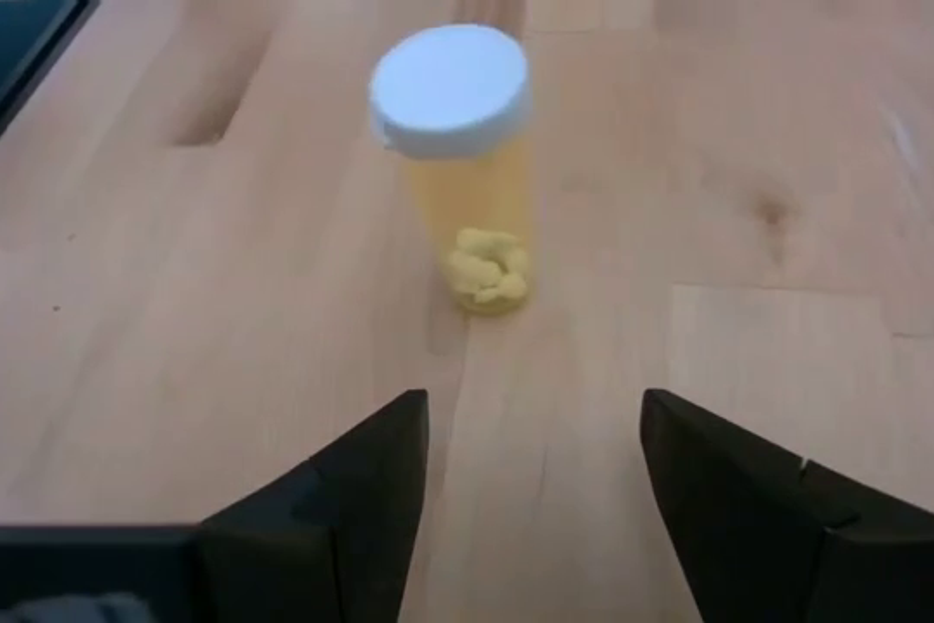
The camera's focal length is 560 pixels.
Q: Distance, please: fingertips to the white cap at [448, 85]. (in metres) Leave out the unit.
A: 0.060
